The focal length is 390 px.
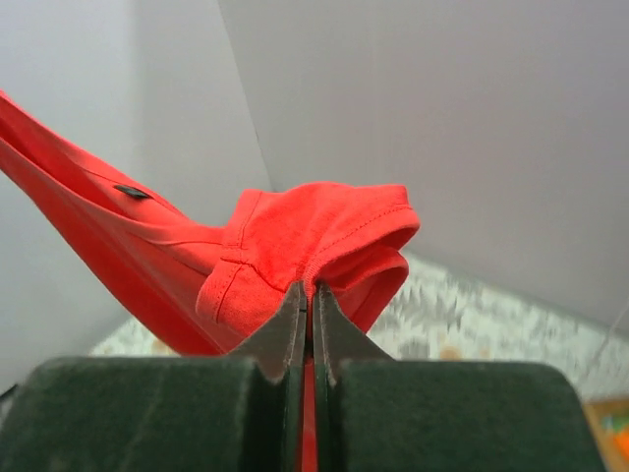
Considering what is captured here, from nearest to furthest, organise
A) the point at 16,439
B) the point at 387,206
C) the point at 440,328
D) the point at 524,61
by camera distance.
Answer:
the point at 16,439, the point at 387,206, the point at 524,61, the point at 440,328

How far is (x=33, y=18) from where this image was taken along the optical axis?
0.597m

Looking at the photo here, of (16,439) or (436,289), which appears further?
(436,289)

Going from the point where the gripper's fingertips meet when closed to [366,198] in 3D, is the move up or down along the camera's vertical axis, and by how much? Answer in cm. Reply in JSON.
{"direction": "up", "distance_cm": 3.6}

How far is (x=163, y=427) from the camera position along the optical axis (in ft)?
0.101

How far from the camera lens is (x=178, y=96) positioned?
820 mm

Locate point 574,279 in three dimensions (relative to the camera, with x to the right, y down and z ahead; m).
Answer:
(0.448, 0.068, 0.659)

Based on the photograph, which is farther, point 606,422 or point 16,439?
point 606,422

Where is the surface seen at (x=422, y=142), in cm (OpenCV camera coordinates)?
(19.6, -18.0, 70.5)

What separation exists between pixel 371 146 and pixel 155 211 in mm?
641

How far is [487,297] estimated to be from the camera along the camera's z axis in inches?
29.27

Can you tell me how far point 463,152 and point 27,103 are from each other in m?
0.731

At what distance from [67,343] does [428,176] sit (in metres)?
0.822

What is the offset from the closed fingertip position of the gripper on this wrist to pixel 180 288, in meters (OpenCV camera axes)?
(-0.067, 0.005, 0.048)

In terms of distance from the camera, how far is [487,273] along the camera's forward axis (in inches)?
30.66

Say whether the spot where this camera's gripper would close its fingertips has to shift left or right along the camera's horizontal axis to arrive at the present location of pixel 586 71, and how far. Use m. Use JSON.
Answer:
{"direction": "right", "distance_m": 0.344}

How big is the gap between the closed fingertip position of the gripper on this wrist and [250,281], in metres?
0.026

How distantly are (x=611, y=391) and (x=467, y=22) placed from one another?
0.588 m

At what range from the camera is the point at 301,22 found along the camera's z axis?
72.4 centimetres

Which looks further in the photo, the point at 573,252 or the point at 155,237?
the point at 573,252

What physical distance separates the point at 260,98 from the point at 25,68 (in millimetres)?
465

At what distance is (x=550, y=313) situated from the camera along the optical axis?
69.6cm

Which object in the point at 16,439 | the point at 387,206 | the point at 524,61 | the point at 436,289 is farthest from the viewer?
the point at 436,289

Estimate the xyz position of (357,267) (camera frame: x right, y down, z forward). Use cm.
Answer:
(1.7, 1.1, 15.1)

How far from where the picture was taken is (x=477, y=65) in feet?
1.851

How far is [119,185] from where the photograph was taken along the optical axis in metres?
0.216

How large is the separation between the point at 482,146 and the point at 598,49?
0.198 m
